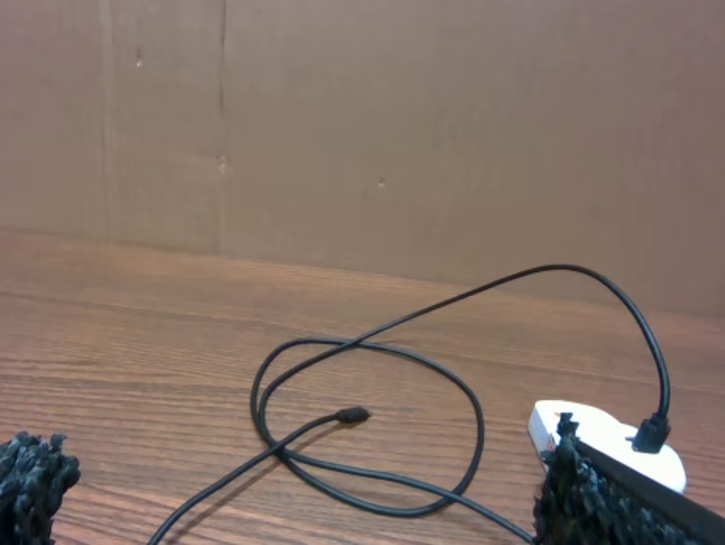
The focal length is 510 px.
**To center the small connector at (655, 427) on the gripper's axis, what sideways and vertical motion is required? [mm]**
Right 197 millimetres, down 123 millimetres.

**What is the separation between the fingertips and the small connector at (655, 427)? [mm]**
278 millimetres.

